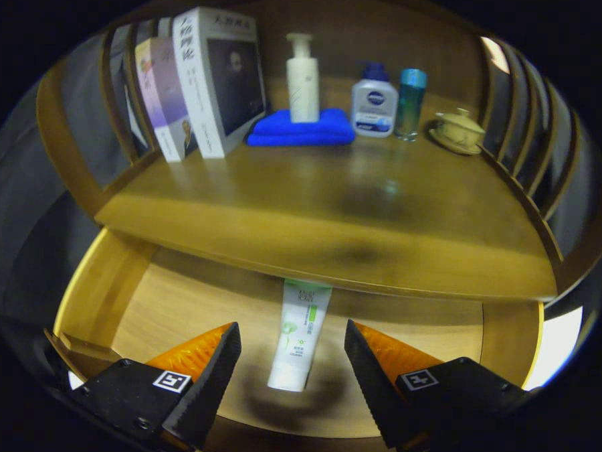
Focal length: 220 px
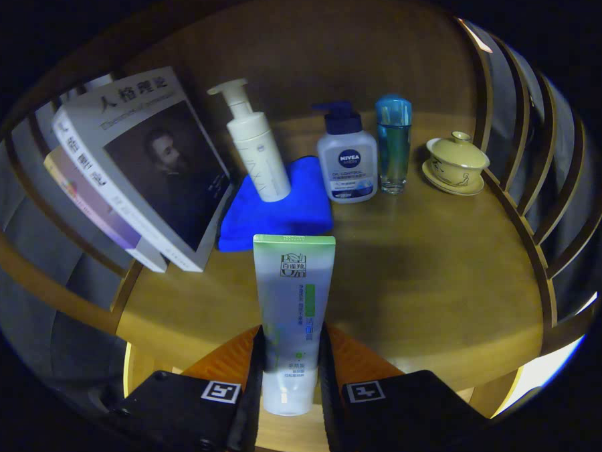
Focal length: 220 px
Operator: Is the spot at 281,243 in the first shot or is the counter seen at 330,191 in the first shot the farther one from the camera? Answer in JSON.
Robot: {"value": "counter seen at 330,191 in the first shot"}
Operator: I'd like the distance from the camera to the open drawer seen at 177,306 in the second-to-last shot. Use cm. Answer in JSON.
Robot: {"value_cm": 22.3}
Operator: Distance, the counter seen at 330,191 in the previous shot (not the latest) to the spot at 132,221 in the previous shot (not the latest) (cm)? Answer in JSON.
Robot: {"value_cm": 20.8}
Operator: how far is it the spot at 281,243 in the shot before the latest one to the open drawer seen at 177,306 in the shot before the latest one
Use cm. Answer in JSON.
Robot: {"value_cm": 18.3}
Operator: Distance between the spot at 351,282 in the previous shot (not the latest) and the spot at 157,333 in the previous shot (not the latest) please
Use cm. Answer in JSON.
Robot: {"value_cm": 24.1}
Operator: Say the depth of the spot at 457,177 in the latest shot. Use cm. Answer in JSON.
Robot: {"value_cm": 18.1}
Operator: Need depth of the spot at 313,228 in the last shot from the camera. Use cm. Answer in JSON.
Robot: {"value_cm": 20.7}
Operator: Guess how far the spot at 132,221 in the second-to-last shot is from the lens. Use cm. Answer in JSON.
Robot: {"value_cm": 18.4}
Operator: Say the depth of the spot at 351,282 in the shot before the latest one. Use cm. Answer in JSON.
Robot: {"value_cm": 12.8}
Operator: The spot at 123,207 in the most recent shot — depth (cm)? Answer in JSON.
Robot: {"value_cm": 15.8}
